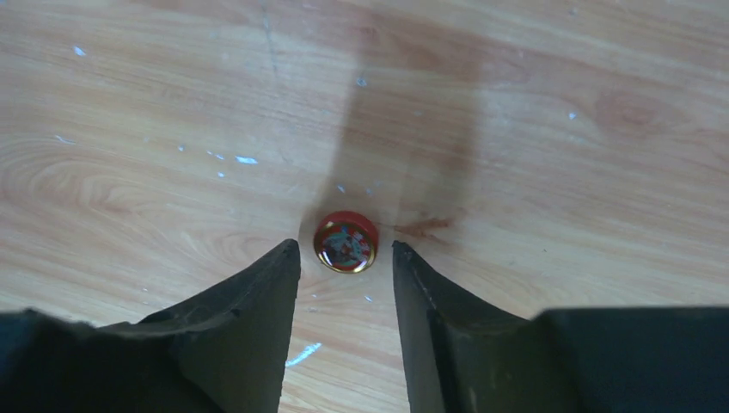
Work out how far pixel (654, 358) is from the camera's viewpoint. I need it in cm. about 3.1 cm
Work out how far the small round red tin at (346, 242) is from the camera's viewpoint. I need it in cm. about 14.3 cm
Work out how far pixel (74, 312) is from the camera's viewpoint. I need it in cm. about 20.0 cm
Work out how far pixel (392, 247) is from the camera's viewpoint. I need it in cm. about 15.0 cm
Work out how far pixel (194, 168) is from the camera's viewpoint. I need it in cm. about 14.7 cm
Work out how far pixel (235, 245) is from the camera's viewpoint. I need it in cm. about 16.2 cm
